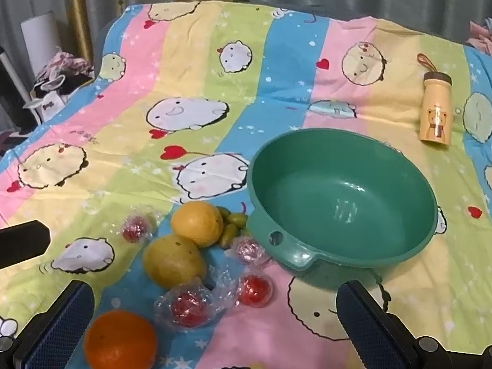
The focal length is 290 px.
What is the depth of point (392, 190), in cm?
31.2
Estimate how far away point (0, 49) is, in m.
0.97
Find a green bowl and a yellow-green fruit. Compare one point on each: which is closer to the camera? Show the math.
Green bowl: pixel (336, 198), depth: about 35.1 cm
Yellow-green fruit: pixel (172, 259), depth: about 25.4 cm
Comparison: 25.4 < 35.1
Answer: yellow-green fruit
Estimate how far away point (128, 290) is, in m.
0.28
